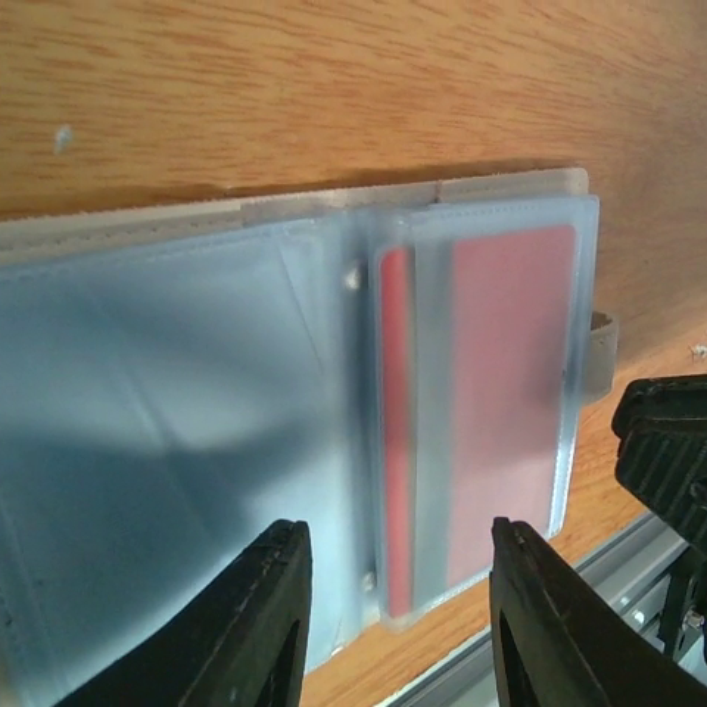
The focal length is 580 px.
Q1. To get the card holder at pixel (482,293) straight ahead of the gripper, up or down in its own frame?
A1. Up.

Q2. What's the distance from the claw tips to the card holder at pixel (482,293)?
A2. 5.4 cm.

